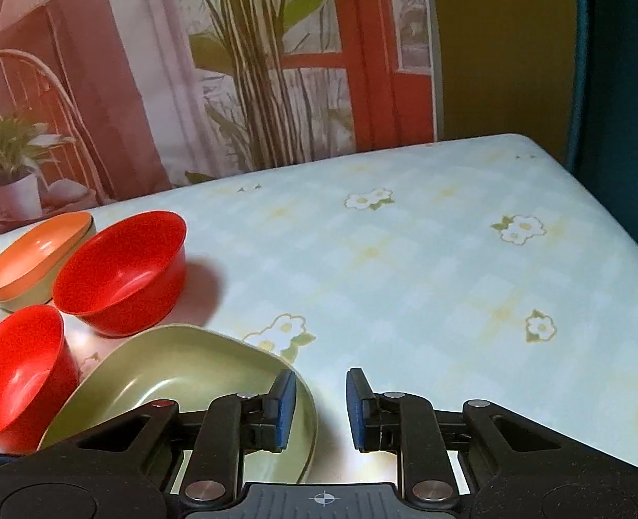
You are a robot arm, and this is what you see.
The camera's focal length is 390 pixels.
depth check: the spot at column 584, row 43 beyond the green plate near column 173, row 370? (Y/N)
Y
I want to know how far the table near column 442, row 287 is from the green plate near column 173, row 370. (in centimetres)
17.8cm
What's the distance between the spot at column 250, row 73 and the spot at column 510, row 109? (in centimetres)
35.7cm
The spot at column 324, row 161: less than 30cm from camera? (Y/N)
N
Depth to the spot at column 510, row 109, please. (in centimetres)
47.2cm
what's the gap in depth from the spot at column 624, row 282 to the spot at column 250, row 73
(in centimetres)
23.0cm
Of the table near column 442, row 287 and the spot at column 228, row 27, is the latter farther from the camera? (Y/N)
Y
